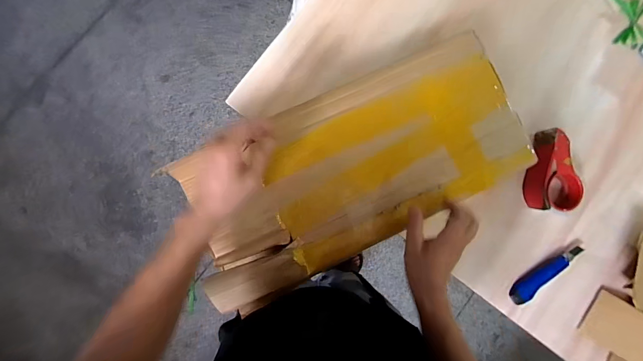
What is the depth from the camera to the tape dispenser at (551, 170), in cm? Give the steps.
Opposite edges: (556, 127), (556, 209)
True size across the view ≈ 16.2 cm
Apparent size = 209 - 127 = 82 px
Focal length ≈ 310 px
Distance from the camera = focal length * true size / apparent size = 310 * 16.2 / 82 = 61.2 cm
